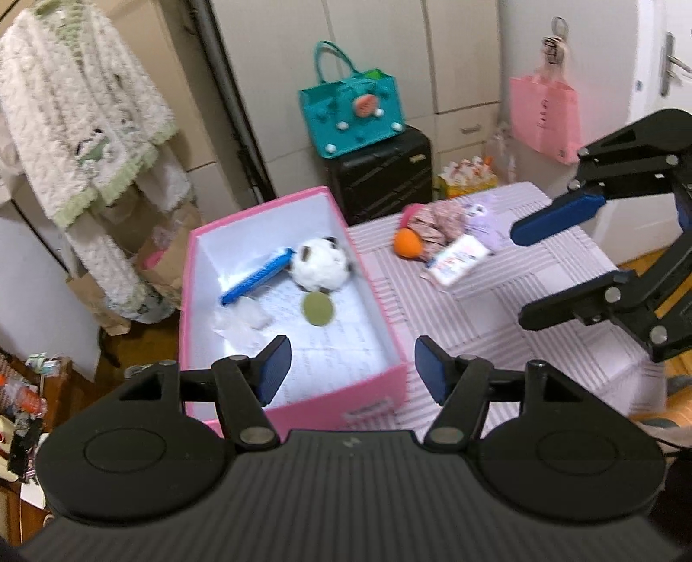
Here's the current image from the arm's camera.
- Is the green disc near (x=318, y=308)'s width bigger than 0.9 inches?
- Yes.
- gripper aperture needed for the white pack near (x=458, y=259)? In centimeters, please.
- I'd say 4.7 centimeters.
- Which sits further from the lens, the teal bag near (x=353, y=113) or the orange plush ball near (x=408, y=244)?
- Looks like the teal bag.
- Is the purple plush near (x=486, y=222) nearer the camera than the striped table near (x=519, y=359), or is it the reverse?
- It looks like the striped table is nearer.
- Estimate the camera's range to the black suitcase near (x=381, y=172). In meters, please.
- That's 0.999 meters.
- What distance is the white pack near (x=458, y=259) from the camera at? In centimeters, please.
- Roughly 41.1 centimeters.
